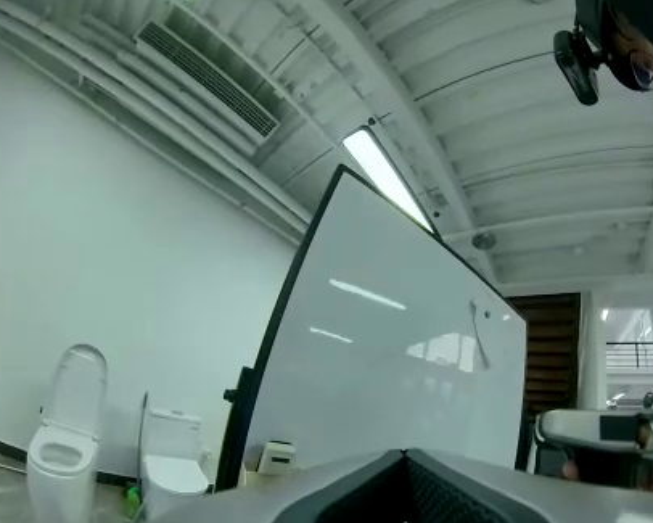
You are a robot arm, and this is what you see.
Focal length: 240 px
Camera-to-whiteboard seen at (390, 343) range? About 56.8 cm
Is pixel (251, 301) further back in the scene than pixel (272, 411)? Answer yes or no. Yes
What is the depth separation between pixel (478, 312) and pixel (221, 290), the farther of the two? About 138.1 cm
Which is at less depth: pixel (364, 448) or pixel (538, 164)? Pixel (364, 448)
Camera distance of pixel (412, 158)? About 178.4 cm
